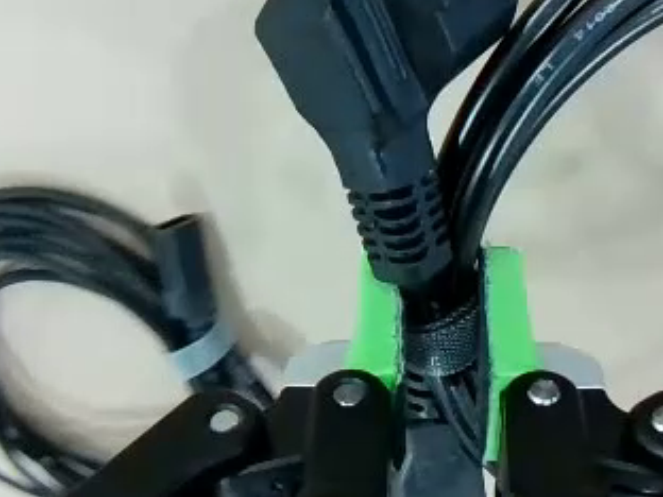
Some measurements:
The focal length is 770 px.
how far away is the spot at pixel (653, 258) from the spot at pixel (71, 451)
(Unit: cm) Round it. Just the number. 25
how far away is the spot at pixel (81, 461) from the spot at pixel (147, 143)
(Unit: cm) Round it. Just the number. 15
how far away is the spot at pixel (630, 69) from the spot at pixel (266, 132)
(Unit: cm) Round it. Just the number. 11
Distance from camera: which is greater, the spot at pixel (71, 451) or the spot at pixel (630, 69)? spot at pixel (71, 451)
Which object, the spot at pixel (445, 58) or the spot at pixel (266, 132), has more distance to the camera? spot at pixel (266, 132)
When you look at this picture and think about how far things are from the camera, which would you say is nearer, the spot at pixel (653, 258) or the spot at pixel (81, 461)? spot at pixel (653, 258)
